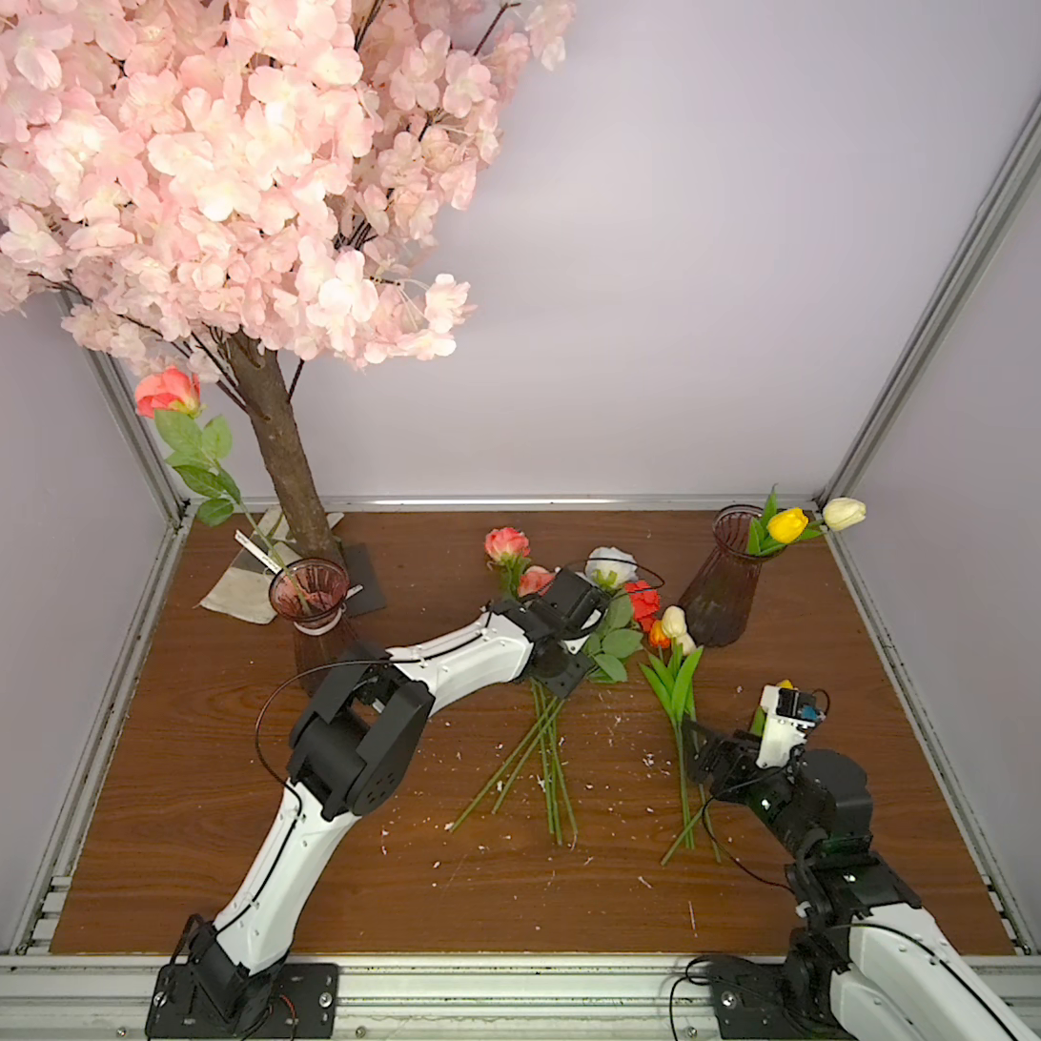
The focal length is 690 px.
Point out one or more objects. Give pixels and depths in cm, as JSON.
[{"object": "white tulip", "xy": [842, 513], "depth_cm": 82.2}, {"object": "pink orange rose", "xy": [196, 446], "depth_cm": 78.7}, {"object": "pink cherry blossom tree", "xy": [251, 240], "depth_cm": 52.5}, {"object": "beige paper sheet", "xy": [236, 592], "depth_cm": 112.8}, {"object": "orange tulip", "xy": [658, 633], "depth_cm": 101.7}, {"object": "aluminium front rail", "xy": [610, 1003], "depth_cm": 76.0}]
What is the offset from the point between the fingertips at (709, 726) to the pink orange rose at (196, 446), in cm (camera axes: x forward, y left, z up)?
-7.1, 60.9, 33.6
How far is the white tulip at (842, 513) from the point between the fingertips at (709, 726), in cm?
30.2
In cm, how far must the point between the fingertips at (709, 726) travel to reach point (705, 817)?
11.8
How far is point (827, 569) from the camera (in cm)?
116.3
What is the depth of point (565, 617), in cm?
80.3
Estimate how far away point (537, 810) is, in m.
0.885
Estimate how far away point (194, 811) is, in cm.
89.3
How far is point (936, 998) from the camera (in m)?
0.514
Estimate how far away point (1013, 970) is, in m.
0.776
